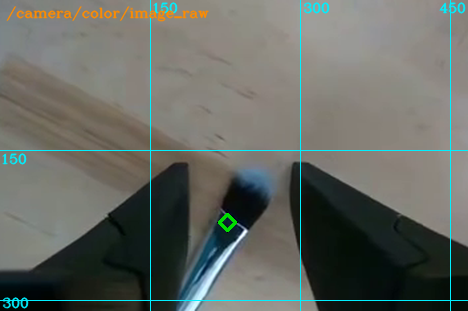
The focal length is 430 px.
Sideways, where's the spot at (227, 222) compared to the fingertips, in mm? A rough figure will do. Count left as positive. 6
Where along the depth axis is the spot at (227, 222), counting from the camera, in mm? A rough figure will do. 112
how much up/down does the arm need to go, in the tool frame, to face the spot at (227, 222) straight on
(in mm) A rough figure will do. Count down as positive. 11
